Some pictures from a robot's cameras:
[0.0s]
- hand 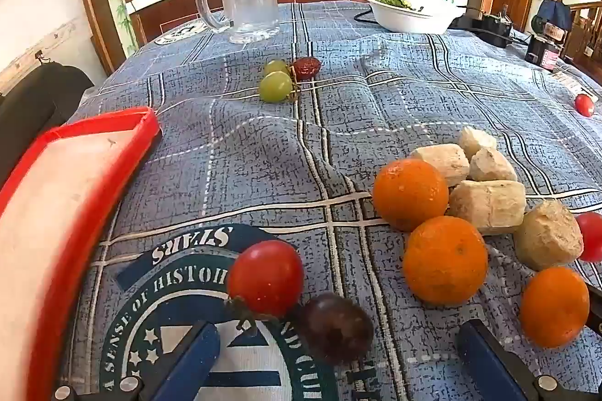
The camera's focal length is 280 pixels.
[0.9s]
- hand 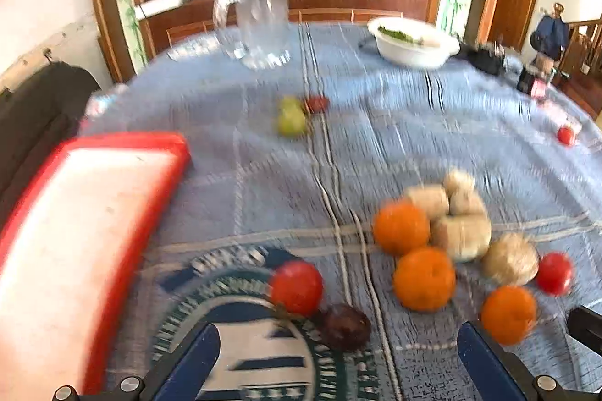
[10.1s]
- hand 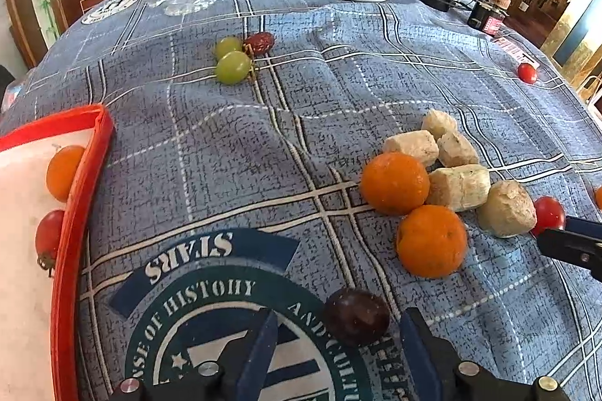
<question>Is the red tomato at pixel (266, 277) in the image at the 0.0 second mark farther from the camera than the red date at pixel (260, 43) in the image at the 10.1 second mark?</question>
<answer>Nope.</answer>
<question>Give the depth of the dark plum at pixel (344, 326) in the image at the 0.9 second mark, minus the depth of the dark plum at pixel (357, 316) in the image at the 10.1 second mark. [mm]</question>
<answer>26 millimeters.</answer>
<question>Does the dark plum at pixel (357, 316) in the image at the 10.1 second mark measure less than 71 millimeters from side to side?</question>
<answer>Yep.</answer>
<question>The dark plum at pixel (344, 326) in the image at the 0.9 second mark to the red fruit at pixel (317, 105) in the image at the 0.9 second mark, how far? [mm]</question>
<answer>228 millimeters.</answer>
